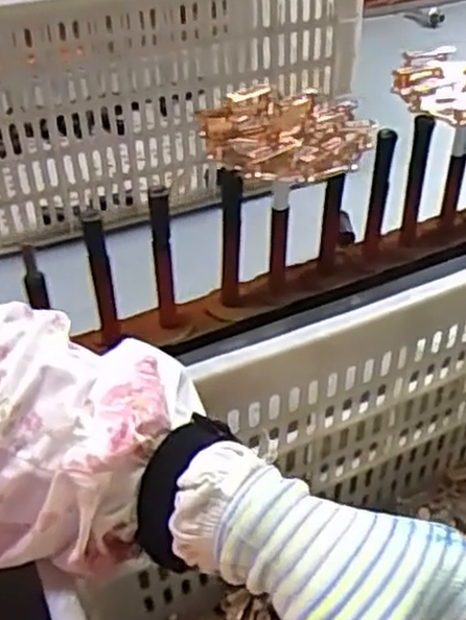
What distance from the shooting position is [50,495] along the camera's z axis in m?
0.38

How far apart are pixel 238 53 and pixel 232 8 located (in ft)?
0.15

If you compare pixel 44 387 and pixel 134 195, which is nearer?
pixel 44 387

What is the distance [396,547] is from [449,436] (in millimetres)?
400

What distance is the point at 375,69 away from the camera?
118.4cm

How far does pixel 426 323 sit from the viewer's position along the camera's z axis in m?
0.58

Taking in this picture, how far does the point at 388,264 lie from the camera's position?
726mm

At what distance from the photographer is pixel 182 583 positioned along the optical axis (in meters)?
0.66

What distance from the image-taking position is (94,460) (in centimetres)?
36.4

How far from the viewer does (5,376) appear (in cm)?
38.9

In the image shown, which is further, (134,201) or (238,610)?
(134,201)

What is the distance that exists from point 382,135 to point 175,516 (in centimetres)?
40.8

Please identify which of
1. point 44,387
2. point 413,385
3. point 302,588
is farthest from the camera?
point 413,385

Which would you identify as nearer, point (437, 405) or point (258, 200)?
point (437, 405)

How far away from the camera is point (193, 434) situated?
1.293 ft

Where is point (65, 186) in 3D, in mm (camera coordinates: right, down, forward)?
(-168, -125, 754)

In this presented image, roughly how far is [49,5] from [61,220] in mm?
228

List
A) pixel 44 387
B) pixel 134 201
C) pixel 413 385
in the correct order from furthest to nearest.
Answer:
pixel 134 201 → pixel 413 385 → pixel 44 387

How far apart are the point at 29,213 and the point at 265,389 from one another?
35.1 centimetres

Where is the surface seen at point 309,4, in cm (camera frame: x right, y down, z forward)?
(7.6, -30.6, 72.5)

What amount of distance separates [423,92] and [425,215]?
15.6cm

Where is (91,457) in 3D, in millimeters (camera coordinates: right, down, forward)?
(-66, 68, 364)

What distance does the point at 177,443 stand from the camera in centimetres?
39.0
